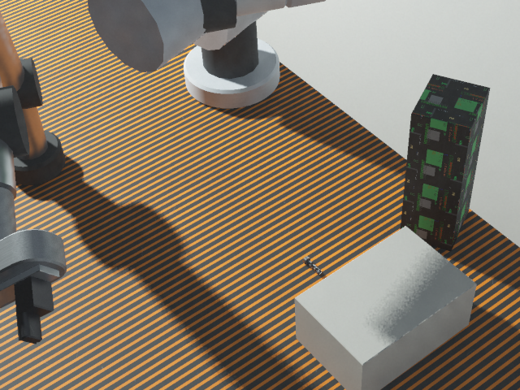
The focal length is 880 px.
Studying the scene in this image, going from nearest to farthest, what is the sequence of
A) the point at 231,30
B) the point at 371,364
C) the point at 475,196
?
1. the point at 371,364
2. the point at 231,30
3. the point at 475,196

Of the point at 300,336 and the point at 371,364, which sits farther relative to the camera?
the point at 300,336

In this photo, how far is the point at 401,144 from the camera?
178.3cm

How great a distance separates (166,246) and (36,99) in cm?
24.7

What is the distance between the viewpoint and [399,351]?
91.6 centimetres

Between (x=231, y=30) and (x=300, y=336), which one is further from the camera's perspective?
(x=231, y=30)

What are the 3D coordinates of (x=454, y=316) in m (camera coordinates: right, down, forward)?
(0.212, 0.132, 0.956)

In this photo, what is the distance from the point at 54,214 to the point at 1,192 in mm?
428

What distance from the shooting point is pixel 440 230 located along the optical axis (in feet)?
3.46

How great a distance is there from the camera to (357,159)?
119.4 centimetres

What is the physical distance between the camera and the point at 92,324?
1.02m

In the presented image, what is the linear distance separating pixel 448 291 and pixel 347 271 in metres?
0.11

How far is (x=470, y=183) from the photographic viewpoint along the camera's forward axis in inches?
41.64

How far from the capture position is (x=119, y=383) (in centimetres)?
96.6

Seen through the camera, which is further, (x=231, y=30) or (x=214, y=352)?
(x=231, y=30)

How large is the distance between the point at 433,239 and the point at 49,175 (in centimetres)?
51.5

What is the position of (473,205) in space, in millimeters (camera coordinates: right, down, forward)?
(408, 21, 1678)

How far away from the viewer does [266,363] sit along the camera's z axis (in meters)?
0.97

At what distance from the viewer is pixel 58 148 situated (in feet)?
3.91

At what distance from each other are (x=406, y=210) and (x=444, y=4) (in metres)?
0.56

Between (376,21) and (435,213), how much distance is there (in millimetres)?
712

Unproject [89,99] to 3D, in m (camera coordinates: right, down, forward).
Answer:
(-0.255, -0.143, 1.314)

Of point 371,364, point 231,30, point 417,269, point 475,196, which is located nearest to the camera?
point 371,364
